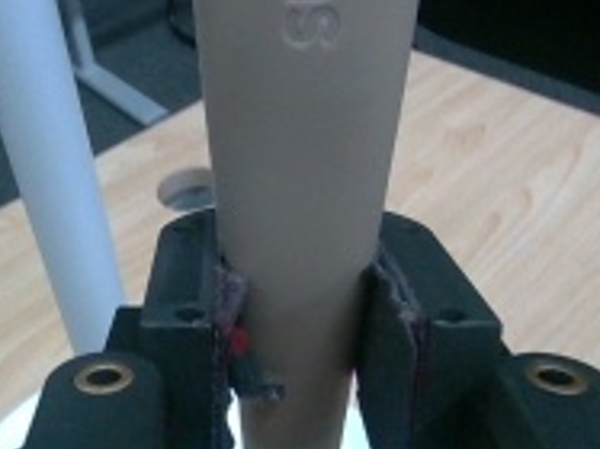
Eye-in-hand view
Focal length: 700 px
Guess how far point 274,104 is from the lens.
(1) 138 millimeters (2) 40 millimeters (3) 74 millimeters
(3) 74 millimeters
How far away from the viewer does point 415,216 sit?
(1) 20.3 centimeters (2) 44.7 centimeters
(2) 44.7 centimeters
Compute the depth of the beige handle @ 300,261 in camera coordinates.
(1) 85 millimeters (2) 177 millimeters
(1) 85 millimeters
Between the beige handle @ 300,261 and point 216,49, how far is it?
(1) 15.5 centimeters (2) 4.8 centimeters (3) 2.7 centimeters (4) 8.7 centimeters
(3) 2.7 centimeters
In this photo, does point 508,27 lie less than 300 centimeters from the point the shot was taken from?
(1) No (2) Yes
(2) Yes
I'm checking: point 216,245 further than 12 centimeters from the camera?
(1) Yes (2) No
(2) No
